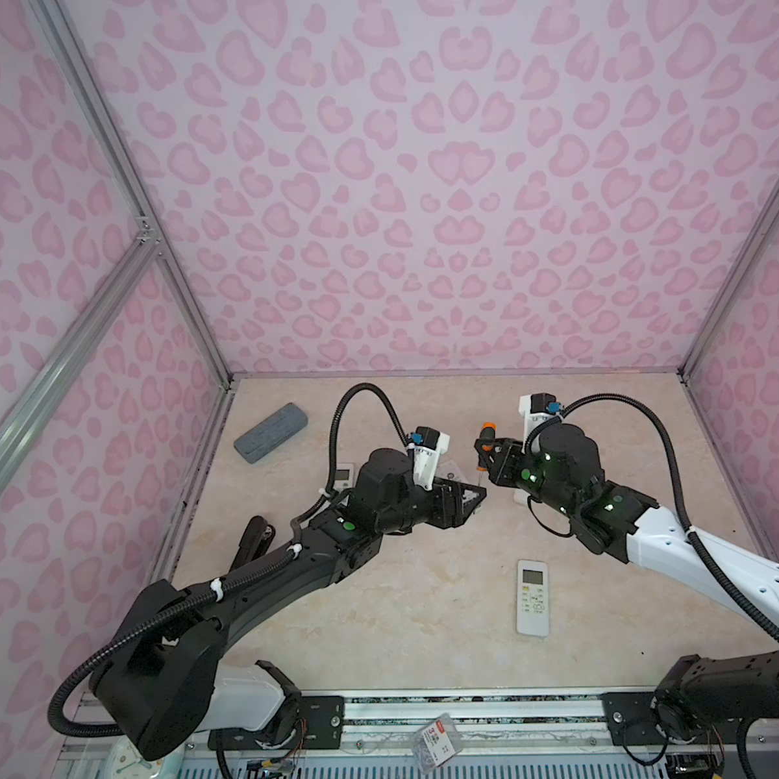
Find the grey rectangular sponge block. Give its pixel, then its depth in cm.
(261, 438), 106.9 cm
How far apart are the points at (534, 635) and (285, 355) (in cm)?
84.7
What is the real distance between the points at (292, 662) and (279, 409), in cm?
54.4
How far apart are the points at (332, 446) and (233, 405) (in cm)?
64.4
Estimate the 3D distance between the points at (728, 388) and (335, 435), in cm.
96.1
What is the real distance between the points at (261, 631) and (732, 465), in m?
1.04
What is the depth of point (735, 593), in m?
0.45
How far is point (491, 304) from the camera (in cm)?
111.4
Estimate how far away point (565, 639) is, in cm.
82.8
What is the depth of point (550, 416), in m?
0.70
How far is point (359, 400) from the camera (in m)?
1.19
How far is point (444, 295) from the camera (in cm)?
109.3
